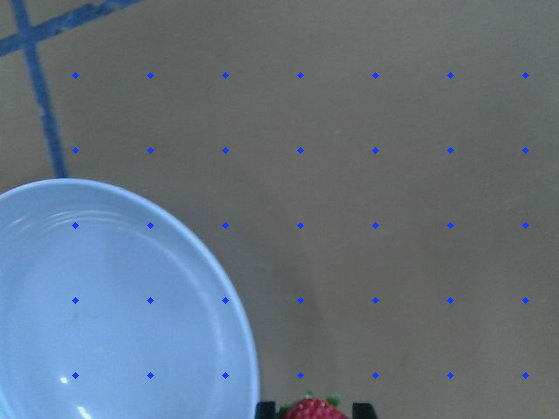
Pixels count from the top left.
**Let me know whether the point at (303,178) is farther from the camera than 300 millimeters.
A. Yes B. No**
B. No

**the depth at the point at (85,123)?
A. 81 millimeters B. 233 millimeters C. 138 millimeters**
B. 233 millimeters

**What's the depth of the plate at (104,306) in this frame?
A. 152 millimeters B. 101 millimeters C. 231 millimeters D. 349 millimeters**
C. 231 millimeters

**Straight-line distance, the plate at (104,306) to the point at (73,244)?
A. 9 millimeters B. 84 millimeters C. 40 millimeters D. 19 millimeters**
C. 40 millimeters

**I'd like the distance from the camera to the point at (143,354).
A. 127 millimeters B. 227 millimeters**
B. 227 millimeters

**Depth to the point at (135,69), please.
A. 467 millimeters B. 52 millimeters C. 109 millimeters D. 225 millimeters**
D. 225 millimeters

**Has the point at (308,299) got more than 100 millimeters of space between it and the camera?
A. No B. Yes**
B. Yes

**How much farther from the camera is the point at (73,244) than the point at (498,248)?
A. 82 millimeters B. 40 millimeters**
B. 40 millimeters

